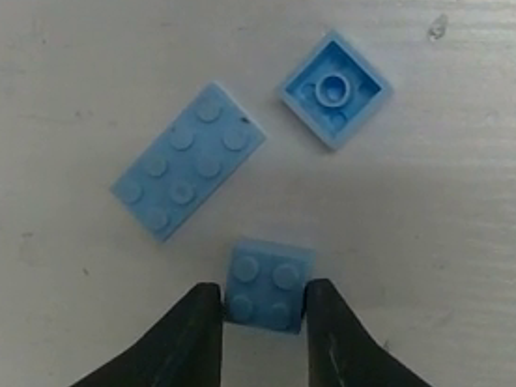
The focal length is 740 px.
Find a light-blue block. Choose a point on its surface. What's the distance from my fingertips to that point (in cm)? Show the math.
Where the fingertips would meet: at (263, 297), depth ≈ 14.9 cm
Light-blue block: at (208, 141), depth ≈ 15.1 cm
Forward = object depth - fingertip depth = 15.1 - 14.9 = 0.2 cm
Right of the fingertips ≈ -1.1 cm
Down from the fingertips ≈ -3.2 cm
Total distance = √(forward² + right² + down²) = √(0.2² + (-1.1)² + (-3.2)²) = 3.4 cm
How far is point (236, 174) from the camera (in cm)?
15.3
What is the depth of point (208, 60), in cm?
15.2
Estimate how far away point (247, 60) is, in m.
0.150
